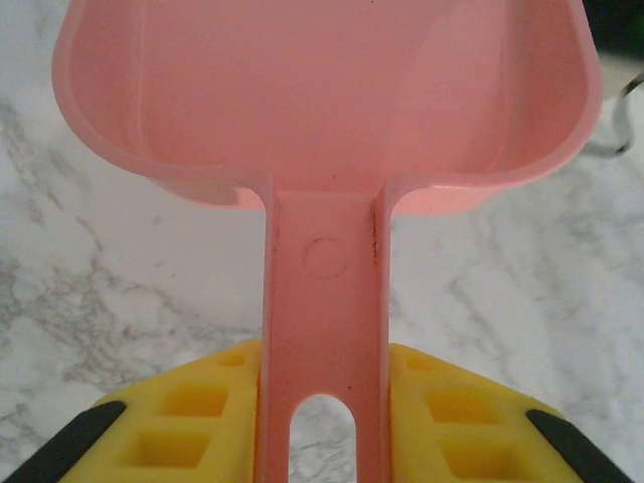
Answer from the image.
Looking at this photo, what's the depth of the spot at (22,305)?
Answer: 7 in
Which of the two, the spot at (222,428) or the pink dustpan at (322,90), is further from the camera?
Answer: The pink dustpan at (322,90)
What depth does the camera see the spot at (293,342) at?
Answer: 3 in
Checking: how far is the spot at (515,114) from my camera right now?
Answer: 5 in
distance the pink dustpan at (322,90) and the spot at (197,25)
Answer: 2 in
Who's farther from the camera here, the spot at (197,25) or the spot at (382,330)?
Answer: The spot at (197,25)
